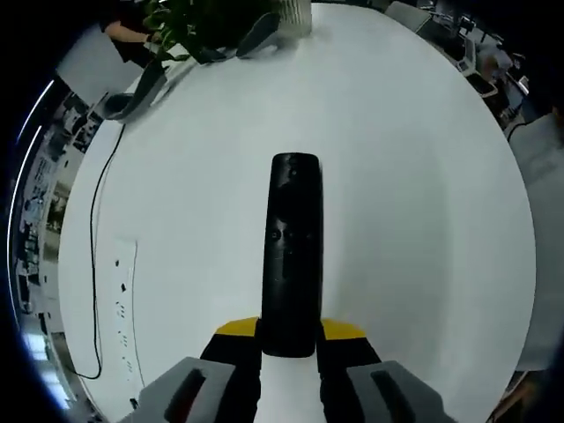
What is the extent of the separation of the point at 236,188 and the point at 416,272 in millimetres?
169

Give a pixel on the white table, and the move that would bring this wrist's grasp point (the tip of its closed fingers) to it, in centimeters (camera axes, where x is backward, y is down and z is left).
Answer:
[423, 194], offset (-1.2, -7.9, -12.2)

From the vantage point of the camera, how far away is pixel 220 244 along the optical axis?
5.81 inches

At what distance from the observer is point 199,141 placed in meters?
0.180

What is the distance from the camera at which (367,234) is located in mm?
135

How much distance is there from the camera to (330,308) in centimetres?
12.5

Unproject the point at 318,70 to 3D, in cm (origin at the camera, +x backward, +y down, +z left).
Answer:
(-19.2, -21.9, -3.8)

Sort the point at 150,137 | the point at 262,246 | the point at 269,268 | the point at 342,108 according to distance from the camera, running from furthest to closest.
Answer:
1. the point at 150,137
2. the point at 342,108
3. the point at 262,246
4. the point at 269,268

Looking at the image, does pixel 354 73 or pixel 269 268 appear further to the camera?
pixel 354 73

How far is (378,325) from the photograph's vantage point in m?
0.117

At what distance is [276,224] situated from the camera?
12.6 cm

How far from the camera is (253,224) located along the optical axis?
5.82 inches

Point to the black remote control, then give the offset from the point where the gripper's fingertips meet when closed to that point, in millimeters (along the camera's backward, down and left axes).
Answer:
(293, 251), offset (5, -34, -4)

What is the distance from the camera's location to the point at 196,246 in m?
0.150

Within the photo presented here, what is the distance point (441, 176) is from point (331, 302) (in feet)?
0.526

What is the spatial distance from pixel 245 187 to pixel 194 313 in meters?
0.122

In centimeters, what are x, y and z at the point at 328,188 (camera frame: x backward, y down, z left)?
(-14.7, -3.0, -3.0)

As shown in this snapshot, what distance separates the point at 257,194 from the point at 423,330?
0.185m

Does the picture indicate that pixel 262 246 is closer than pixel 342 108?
Yes
